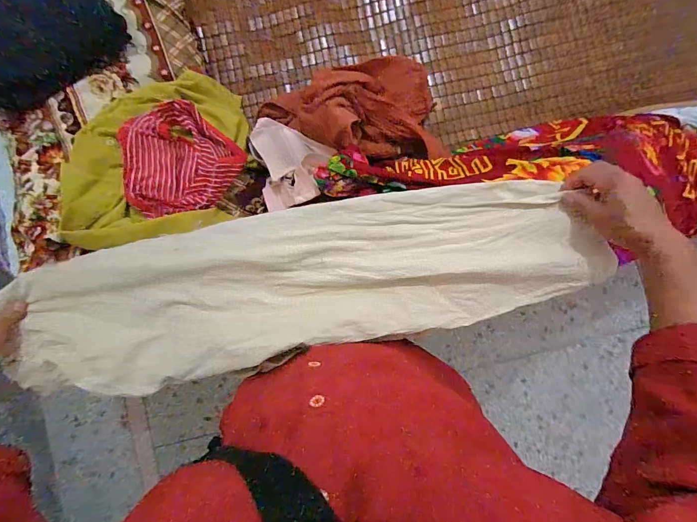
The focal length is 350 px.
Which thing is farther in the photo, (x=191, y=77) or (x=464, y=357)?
(x=464, y=357)

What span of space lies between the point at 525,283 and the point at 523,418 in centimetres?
93.7

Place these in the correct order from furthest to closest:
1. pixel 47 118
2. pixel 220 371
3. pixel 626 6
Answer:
pixel 626 6, pixel 47 118, pixel 220 371

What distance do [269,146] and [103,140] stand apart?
283mm

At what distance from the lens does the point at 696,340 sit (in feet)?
1.068

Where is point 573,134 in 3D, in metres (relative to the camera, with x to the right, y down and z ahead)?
(0.446, -0.251, 0.692)

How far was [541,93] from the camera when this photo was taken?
0.772m

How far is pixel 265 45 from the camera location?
0.790 m

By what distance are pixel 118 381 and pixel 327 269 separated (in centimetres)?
32.1

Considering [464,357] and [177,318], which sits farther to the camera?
[464,357]

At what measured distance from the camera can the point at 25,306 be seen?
18.75 inches

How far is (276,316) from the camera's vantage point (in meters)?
0.451

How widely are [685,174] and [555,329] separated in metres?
0.637

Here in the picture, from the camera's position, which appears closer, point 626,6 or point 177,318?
point 177,318

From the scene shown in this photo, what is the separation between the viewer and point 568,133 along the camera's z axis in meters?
0.699

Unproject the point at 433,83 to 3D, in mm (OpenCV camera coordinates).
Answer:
(192, -404, 780)

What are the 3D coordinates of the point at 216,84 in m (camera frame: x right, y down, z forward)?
(-0.266, -0.354, 0.678)

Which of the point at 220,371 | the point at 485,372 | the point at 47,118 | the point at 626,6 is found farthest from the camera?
the point at 485,372

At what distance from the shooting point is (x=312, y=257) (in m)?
0.471

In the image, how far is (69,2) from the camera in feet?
2.034

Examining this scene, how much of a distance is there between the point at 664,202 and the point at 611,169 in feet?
1.037

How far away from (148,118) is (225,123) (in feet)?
0.455

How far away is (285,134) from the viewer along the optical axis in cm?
66.7
